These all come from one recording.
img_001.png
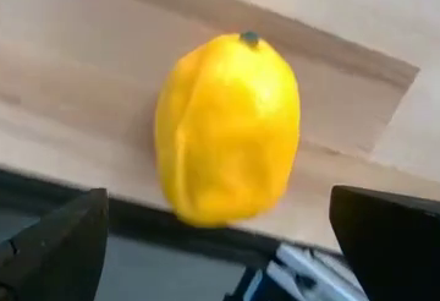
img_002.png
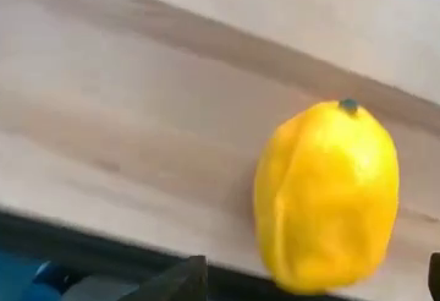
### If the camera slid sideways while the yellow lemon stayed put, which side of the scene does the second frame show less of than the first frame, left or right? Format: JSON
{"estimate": "right"}

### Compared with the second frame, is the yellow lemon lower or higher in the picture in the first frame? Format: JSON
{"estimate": "higher"}

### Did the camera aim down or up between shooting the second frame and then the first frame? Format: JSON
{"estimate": "down"}

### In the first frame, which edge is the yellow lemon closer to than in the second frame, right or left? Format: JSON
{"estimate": "left"}

